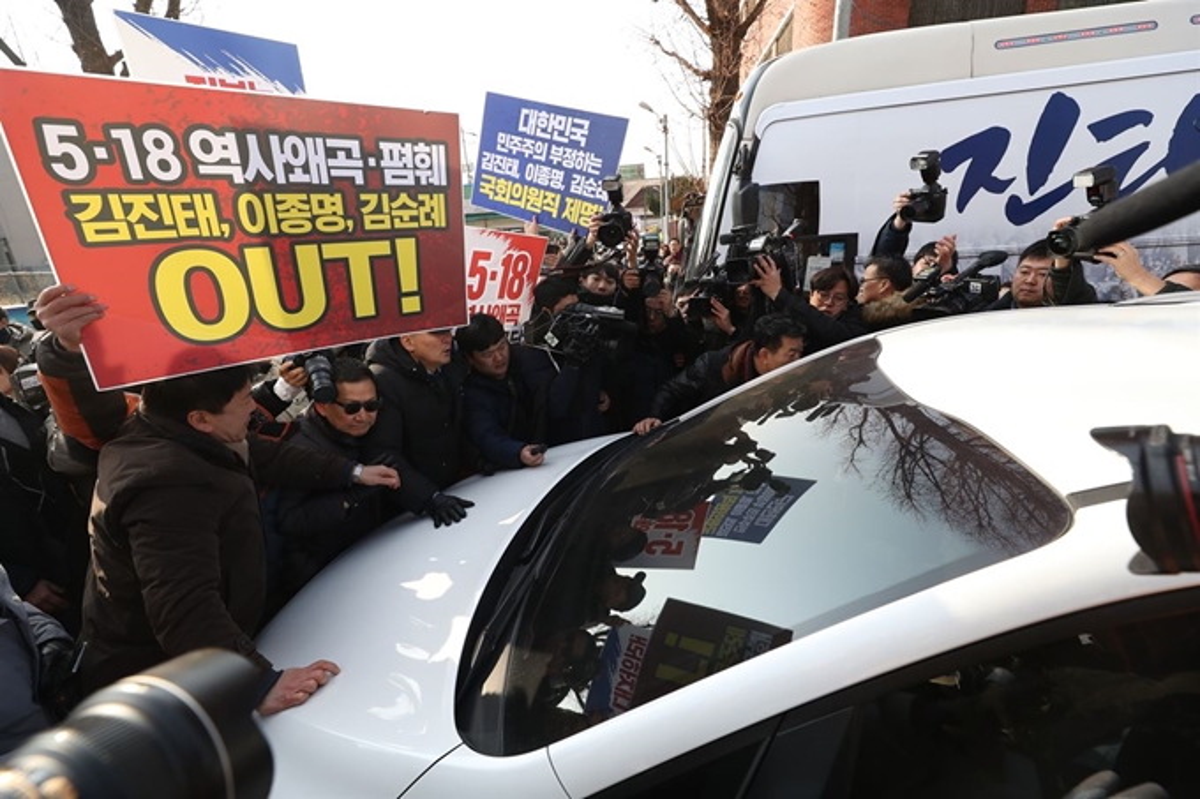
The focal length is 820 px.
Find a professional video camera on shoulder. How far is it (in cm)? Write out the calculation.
Location: (745, 254)
Edges: (697, 314), (793, 221)
Apparent size = √((793 - 697)² + (314 - 221)²) = 134 px
True size ≈ 53.8 cm
Distance from the camera = focal length · true size / apparent size = 820 · 53.8 / 134 = 329.2 cm
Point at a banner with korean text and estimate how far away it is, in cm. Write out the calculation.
Location: (546, 161)
Edges: (479, 156), (616, 168)
Apparent size = √((616 - 479)² + (168 - 156)²) = 138 px
True size ≈ 77.4 cm
Distance from the camera = focal length · true size / apparent size = 820 · 77.4 / 138 = 459.9 cm
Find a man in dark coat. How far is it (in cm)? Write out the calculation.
Location: (182, 519)
Edges: (90, 297), (263, 713)
Apparent size = √((263 - 90)² + (713 - 297)²) = 451 px
True size ≈ 86.7 cm
Distance from the camera = focal length · true size / apparent size = 820 · 86.7 / 451 = 157.6 cm
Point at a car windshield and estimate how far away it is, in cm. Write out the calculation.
Location: (738, 547)
Edges: (463, 674), (987, 441)
Apparent size = √((987 - 463)² + (674 - 441)²) = 573 px
True size ≈ 94.6 cm
Distance from the camera = focal length · true size / apparent size = 820 · 94.6 / 573 = 135.4 cm
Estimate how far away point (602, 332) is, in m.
2.824
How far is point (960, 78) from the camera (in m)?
3.725
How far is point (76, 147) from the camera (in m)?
1.549
